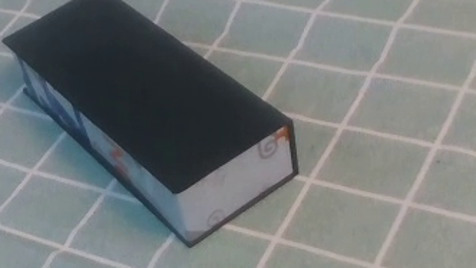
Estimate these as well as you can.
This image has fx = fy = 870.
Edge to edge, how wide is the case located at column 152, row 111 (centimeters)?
7.6 cm
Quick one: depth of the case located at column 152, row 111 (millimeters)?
430 mm
